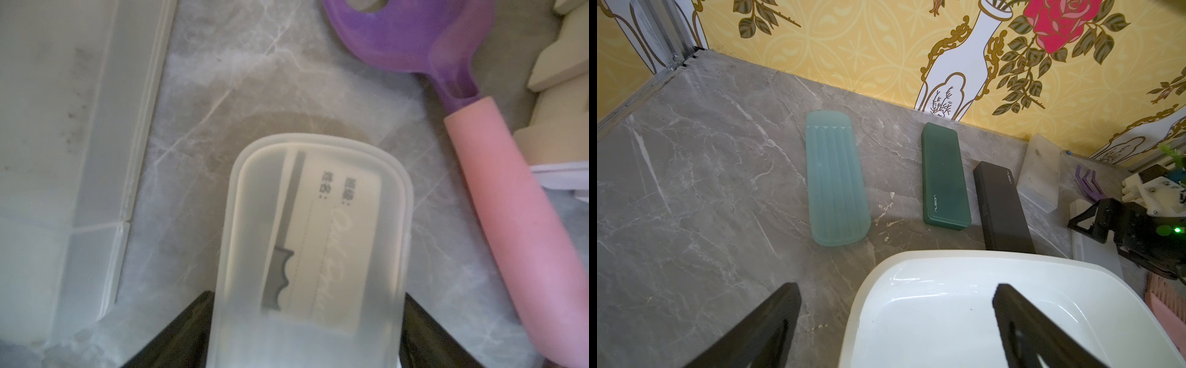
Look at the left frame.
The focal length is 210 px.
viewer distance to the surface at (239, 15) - 0.095 m
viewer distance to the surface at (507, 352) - 0.092 m
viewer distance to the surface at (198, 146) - 0.095 m
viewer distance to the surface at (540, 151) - 0.076 m
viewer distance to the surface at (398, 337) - 0.082 m
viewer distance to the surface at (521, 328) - 0.092 m
